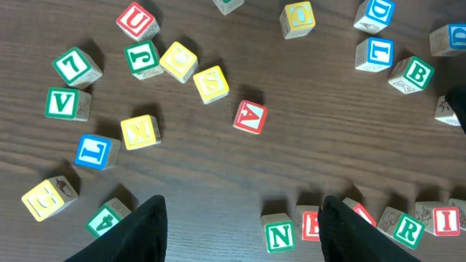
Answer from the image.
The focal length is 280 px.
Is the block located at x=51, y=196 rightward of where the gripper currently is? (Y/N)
N
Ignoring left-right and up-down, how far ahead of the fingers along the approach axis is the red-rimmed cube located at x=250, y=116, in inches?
8 inches
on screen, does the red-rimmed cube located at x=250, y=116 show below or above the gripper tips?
above
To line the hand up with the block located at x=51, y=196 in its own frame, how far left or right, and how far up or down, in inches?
left by 7 inches, down by 5 inches
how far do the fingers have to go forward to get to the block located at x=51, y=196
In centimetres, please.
14 centimetres
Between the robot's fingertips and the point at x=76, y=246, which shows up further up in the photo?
the robot's fingertips
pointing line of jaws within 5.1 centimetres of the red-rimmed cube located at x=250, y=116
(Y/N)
N
